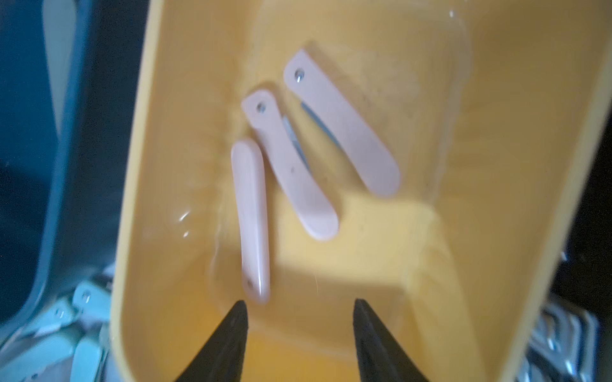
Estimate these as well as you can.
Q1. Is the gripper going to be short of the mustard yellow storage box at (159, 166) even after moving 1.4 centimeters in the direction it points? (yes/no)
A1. yes

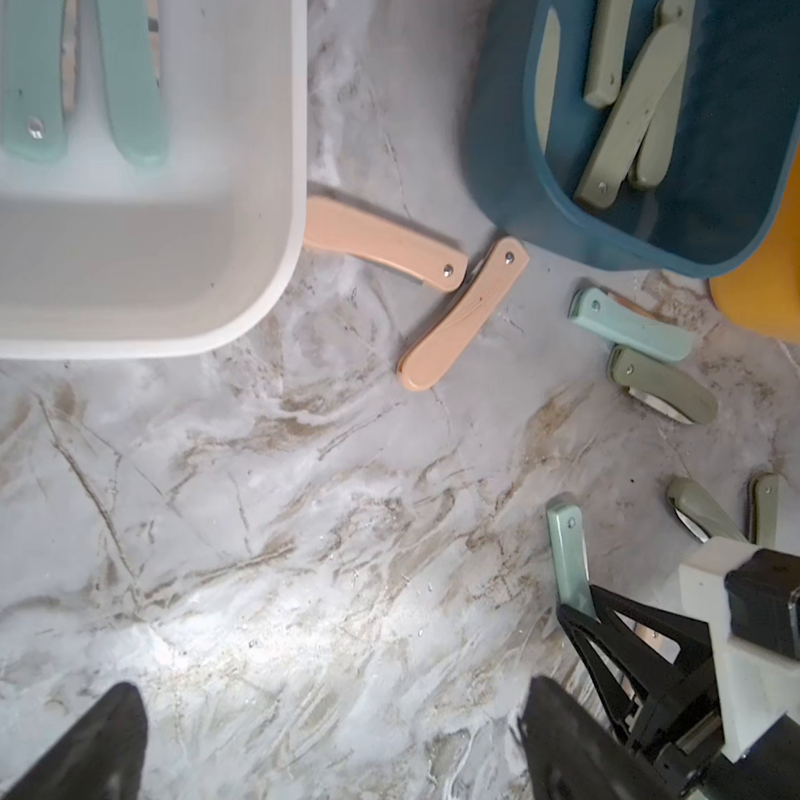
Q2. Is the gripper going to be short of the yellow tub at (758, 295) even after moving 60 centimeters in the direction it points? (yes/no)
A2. no

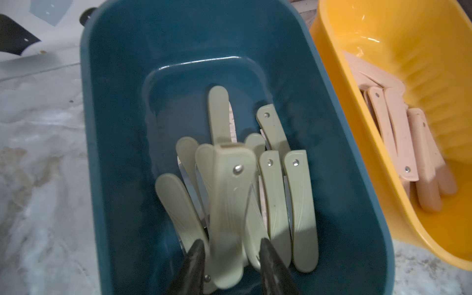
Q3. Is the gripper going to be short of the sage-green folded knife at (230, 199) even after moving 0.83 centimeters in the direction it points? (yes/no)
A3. yes

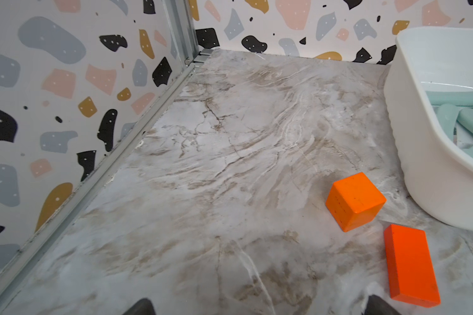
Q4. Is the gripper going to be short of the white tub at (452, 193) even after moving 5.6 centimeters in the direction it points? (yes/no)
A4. yes

